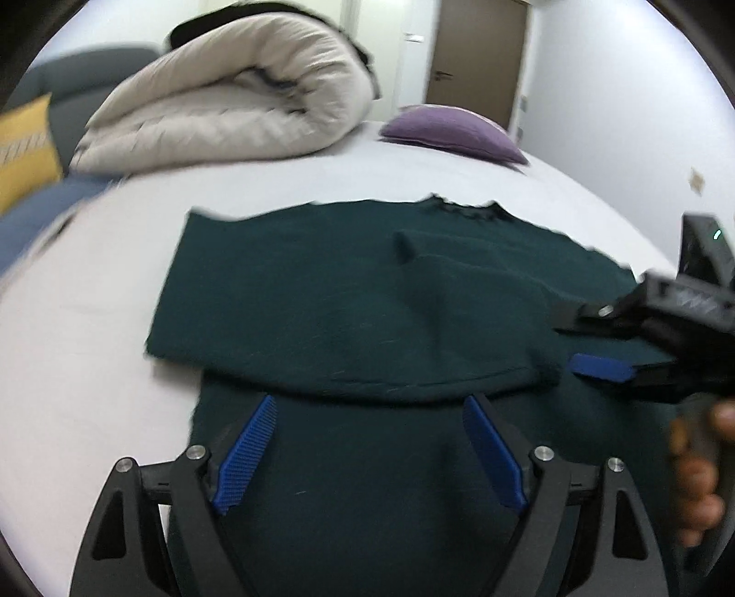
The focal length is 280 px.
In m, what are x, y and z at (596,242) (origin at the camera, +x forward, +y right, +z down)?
(0.367, 0.406, -0.135)

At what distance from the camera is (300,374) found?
14.5cm

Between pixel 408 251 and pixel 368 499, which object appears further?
pixel 408 251

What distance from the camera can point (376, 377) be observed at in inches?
5.75

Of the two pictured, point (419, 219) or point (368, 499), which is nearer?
point (368, 499)

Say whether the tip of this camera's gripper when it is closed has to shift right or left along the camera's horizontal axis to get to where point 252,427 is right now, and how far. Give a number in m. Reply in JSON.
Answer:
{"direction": "left", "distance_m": 0.040}

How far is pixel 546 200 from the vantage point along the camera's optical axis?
18.48 inches

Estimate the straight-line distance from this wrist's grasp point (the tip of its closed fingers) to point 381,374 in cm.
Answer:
1.9

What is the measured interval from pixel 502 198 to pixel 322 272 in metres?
0.39

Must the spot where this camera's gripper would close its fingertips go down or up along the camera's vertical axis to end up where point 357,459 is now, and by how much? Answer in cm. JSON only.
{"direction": "down", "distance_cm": 3.2}

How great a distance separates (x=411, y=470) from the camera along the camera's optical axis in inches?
4.73

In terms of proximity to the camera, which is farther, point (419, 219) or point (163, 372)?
point (419, 219)

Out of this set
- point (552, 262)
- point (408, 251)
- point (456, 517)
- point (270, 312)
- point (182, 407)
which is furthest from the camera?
point (552, 262)

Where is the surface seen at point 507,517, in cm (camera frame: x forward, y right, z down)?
(10.1, 6.9, 9.7)

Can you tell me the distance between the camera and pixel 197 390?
0.14 meters

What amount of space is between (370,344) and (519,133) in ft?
9.89

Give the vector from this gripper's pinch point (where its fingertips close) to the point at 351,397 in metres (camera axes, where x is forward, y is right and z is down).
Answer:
(0.011, -0.008, 0.006)

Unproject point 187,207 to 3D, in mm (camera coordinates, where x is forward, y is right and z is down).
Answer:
(315, -254, -157)

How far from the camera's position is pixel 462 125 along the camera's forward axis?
58.9cm

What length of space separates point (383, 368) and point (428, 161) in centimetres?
53.7

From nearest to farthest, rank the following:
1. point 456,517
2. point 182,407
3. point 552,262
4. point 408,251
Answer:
point 456,517
point 182,407
point 408,251
point 552,262

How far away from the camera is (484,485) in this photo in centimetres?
11.4

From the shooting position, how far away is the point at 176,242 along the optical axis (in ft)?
0.83

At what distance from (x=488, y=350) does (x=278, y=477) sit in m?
0.13

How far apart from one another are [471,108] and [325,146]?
249.8 centimetres

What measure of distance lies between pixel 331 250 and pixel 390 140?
0.62 meters

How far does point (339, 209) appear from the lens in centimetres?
27.0
